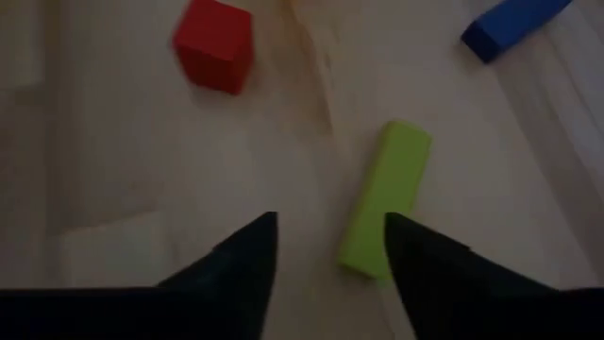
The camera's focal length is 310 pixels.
Query: Which side should I shove the blue bar located at <514, 23> from, left or right, so it slides out of the frame across the more distant side edge?
Result: right
Query: The arm sets a ruler down so it separates the red cube located at <216, 46> from the blue bar located at <514, 23>. Which side of the ruler is the blue bar located at <514, 23> on in the image, right or left?
Result: right
Query: Sweeping your eyes across the image from right to left, which do you reach first, the red cube located at <216, 46> or the lime green bar located at <387, 197>?
Result: the lime green bar
